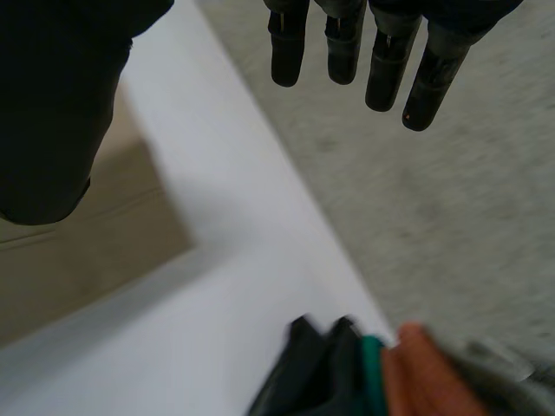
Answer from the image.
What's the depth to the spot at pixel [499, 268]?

529 millimetres

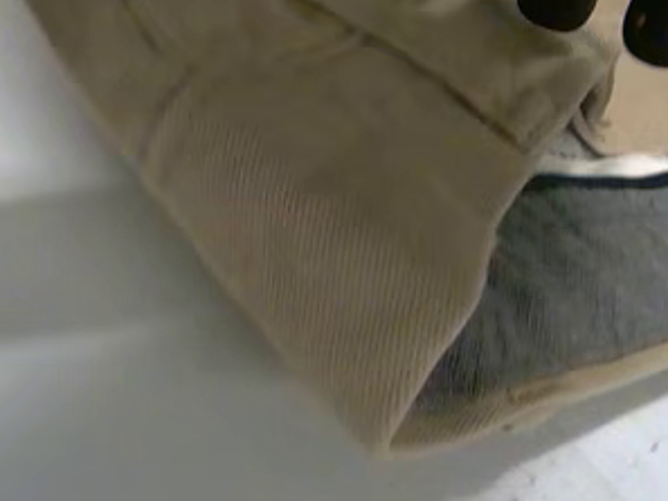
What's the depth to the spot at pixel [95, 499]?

113 millimetres

